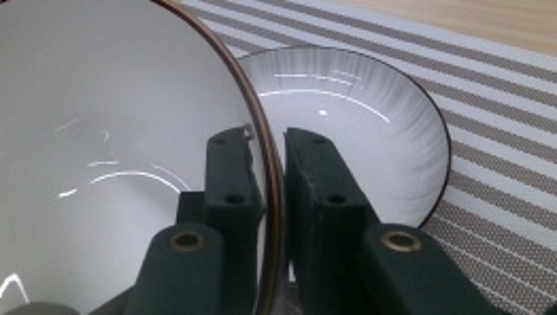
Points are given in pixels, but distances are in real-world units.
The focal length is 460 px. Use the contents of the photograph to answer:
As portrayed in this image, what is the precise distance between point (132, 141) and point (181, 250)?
11.9cm

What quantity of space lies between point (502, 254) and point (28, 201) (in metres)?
0.229

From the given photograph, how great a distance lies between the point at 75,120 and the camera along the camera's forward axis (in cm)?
17.5

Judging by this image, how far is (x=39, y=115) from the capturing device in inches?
6.78

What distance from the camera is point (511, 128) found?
30.5 centimetres

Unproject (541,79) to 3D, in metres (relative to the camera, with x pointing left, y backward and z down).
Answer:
(-0.175, -0.329, -0.053)

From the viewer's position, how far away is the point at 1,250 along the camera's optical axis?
166 mm

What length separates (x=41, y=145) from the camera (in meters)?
0.174

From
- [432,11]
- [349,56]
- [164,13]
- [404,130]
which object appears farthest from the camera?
[432,11]

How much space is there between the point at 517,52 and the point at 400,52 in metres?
0.079

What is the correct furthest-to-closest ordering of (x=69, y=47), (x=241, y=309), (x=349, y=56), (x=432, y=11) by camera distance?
1. (x=432, y=11)
2. (x=349, y=56)
3. (x=69, y=47)
4. (x=241, y=309)

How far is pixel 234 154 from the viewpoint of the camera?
95mm

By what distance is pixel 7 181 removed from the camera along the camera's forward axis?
171mm

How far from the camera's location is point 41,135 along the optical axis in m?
0.174

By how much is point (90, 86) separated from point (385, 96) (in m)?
0.197

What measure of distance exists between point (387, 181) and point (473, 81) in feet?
0.371

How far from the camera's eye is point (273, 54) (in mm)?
334

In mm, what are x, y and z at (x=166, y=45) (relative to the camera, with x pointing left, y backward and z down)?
(37, -150, -37)

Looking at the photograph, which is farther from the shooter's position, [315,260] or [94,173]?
[94,173]

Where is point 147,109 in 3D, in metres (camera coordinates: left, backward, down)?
(0.049, -0.169, -0.018)

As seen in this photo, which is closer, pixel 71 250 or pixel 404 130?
pixel 71 250

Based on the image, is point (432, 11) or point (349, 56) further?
point (432, 11)

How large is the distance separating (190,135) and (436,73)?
9.34 inches
